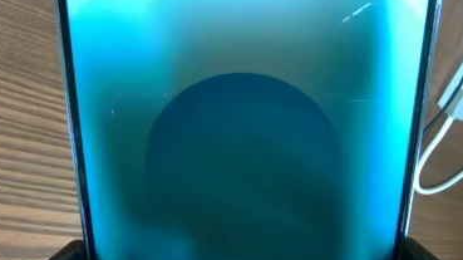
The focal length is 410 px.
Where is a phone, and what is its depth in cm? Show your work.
Location: (246, 29)
Opposite edges: (72, 133), (418, 133)
Size in pixels = 418 - 72 = 346 px
True size ~ 7.1 cm
Distance = focal length * true size / size in pixels = 410 * 7.1 / 346 = 8.4 cm
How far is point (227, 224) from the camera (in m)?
0.09
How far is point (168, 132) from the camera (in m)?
0.08
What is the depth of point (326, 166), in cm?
8.3
